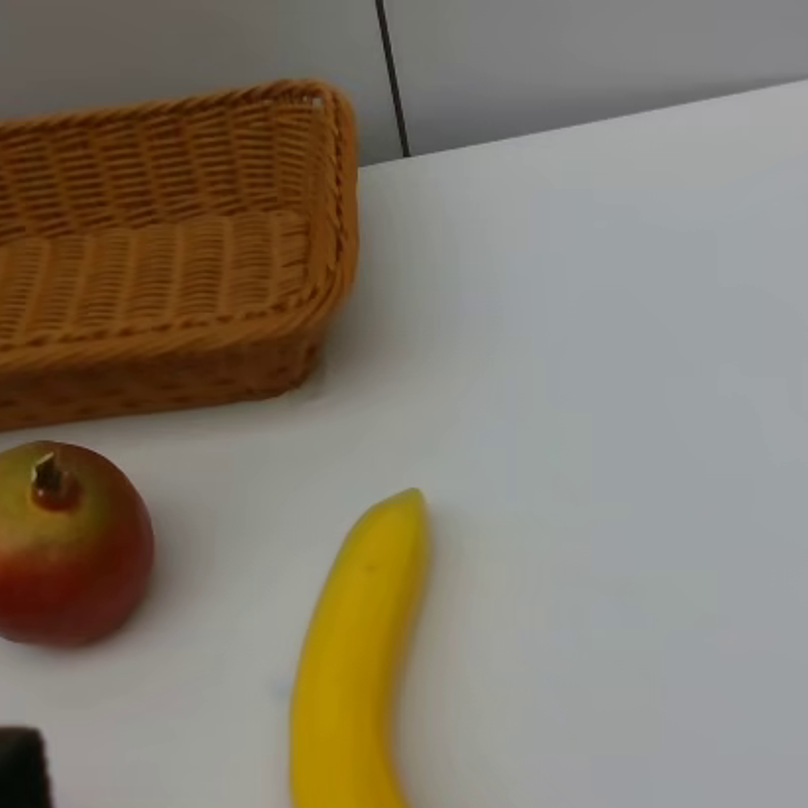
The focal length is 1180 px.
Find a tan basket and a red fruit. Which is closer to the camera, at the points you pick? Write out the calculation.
Tan basket: at (144, 256), depth ~ 62.1 cm
Red fruit: at (48, 545), depth ~ 41.1 cm
Comparison: 41.1 < 62.1
Closer to the camera: red fruit
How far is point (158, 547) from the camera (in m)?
0.486
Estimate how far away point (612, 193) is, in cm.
61.4
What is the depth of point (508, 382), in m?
0.528
